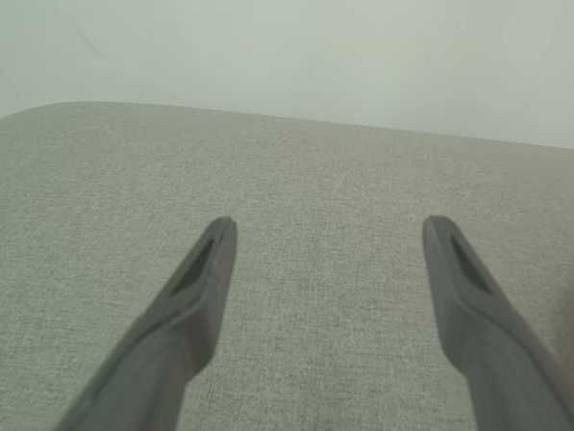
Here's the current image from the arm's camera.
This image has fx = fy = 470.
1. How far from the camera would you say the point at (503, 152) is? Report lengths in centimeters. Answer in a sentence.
The point at (503, 152) appears at a camera distance of 40.9 centimetres.
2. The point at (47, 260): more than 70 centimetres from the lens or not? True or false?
false
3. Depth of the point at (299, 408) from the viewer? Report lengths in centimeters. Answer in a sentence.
The camera sees the point at (299, 408) at a depth of 19.4 centimetres.
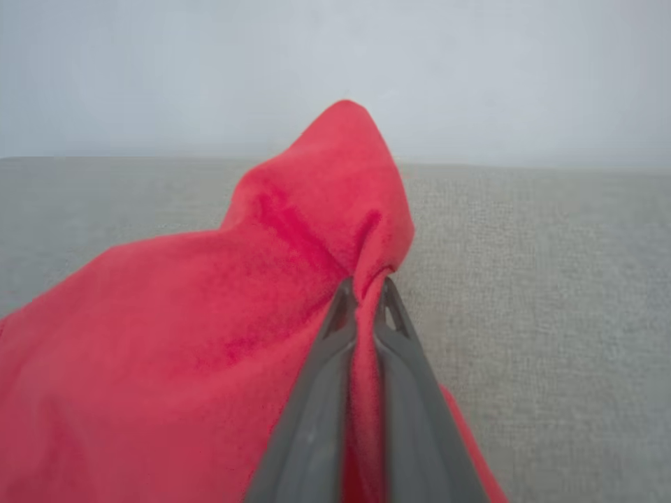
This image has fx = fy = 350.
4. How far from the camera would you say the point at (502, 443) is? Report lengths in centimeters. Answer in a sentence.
The point at (502, 443) appears at a camera distance of 12.9 centimetres.
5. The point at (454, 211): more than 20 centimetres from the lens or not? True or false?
true
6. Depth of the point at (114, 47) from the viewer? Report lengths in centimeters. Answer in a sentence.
The camera sees the point at (114, 47) at a depth of 46.0 centimetres.
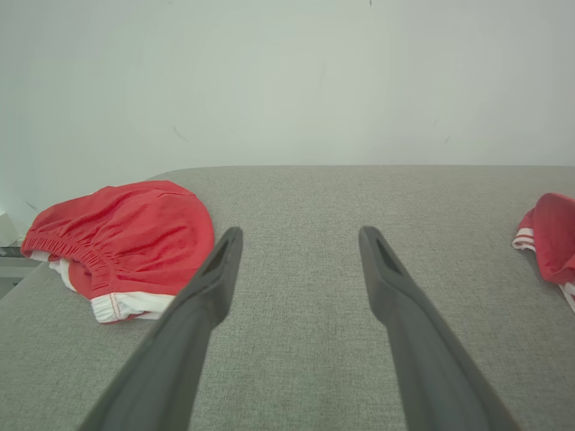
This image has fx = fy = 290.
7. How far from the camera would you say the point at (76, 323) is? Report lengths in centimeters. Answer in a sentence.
The point at (76, 323) appears at a camera distance of 23.6 centimetres.
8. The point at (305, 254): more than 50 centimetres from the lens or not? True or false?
false
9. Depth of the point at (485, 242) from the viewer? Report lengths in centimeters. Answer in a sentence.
The camera sees the point at (485, 242) at a depth of 26.8 centimetres.
